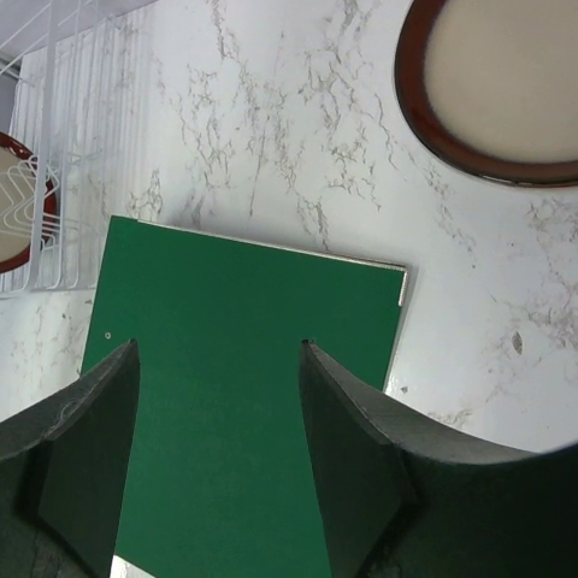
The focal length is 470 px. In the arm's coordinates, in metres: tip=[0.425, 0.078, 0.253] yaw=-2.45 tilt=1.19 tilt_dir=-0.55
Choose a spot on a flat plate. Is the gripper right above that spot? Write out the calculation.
Flat plate: pixel (515, 84)
Where the gripper would land: (434, 372)
Gap right in the image ≈ 0.075 m
Gap up in the image ≈ 0.174 m
Image right, in the arm's axes = (cos(yaw), sin(yaw)) = (cos(-2.45), sin(-2.45)) = (-0.770, -0.638)
Image up, in the arm's axes = (-sin(yaw), cos(yaw)) = (0.638, -0.770)
Move = gap right × image right + gap up × image up = 0.075 × (-0.770, -0.638) + 0.174 × (0.638, -0.770) = (0.053, -0.182) m
Goal = tip + move = (0.425, 0.078) + (0.053, -0.182) = (0.478, -0.104) m
Distance to move = √(0.053² + (-0.182)²) = 0.190 m
Lined up (within 0.02 m)? 0.190 ≥ 0.02, so no
